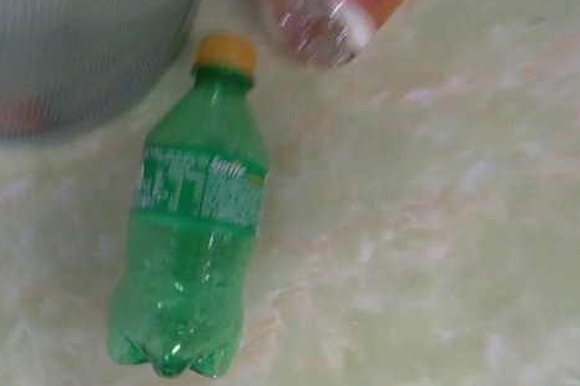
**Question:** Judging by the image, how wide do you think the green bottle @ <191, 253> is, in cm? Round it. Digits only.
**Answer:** 6

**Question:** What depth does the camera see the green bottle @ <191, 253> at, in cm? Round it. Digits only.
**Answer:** 21

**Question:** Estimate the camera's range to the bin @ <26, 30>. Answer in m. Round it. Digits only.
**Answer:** 0.17

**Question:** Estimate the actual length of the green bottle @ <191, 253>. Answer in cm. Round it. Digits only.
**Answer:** 16

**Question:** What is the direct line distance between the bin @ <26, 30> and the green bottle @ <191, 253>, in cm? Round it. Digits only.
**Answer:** 10

